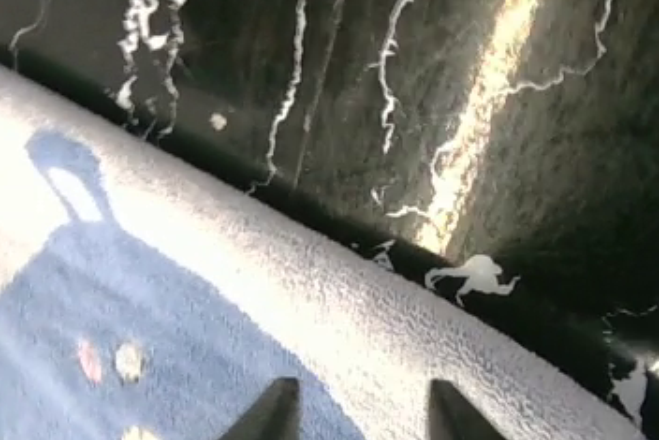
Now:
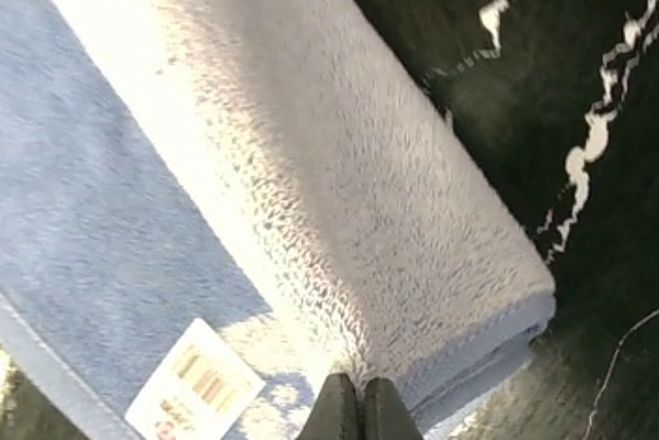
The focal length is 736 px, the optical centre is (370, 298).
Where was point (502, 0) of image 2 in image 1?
out of view
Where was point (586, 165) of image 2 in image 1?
out of view
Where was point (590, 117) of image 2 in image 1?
out of view
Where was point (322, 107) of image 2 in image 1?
hidden
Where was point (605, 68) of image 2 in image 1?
out of view
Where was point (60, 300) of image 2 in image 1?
out of view
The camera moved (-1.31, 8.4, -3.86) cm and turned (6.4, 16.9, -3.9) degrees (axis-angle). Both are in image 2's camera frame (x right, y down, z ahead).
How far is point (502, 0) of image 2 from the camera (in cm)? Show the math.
Same point in image 1: out of view, so can't triangulate
Estimated depth ≈ 19.0 cm
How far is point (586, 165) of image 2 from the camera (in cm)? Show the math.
Same point in image 1: out of view, so can't triangulate
Estimated depth ≈ 19.3 cm
